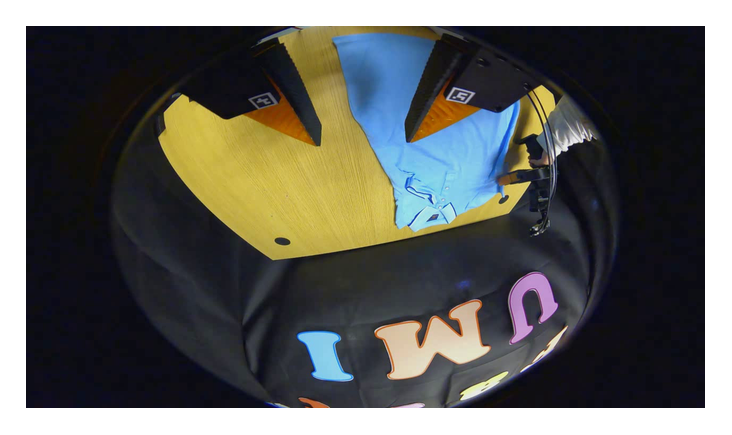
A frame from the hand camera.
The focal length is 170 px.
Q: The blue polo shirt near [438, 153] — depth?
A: roughly 12.8 inches
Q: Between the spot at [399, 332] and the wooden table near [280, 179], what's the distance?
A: roughly 23.3 inches
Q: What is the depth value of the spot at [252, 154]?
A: roughly 10.4 inches
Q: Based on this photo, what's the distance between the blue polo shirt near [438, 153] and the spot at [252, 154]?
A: roughly 15.4 inches
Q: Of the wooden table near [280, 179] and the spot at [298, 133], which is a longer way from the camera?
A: the wooden table near [280, 179]
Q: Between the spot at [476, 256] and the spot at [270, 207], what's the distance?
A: roughly 27.3 inches
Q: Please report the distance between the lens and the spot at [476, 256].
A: roughly 20.1 inches
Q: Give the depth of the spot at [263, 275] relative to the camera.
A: roughly 24.5 inches
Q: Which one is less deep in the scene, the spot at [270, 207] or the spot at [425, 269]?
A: the spot at [270, 207]
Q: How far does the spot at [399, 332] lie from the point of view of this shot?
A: roughly 15.7 inches
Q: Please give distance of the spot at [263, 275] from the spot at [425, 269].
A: roughly 27.0 inches
